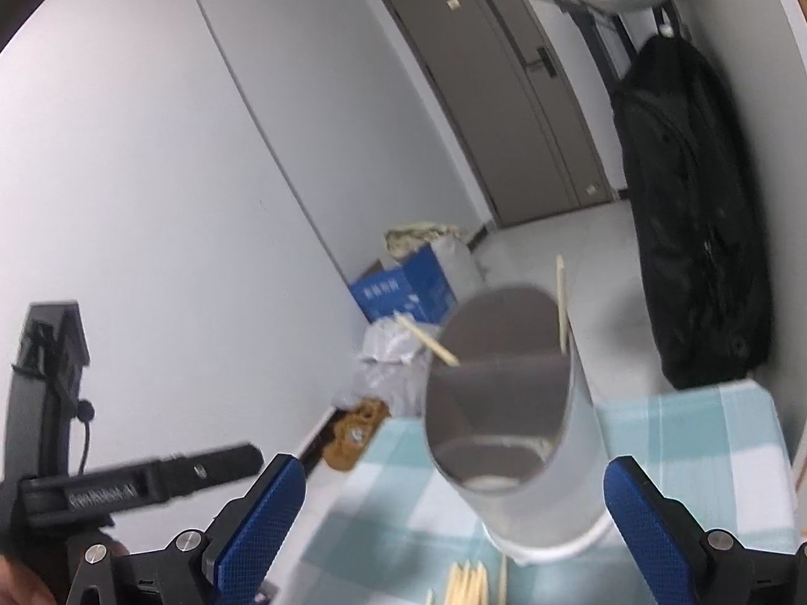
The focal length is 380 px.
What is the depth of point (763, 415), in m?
0.25
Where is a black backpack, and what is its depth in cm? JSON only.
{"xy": [692, 187], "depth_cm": 28.5}
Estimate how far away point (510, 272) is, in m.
1.88
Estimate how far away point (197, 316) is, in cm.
93.6
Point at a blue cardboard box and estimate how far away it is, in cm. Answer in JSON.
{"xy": [416, 287], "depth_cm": 138.6}
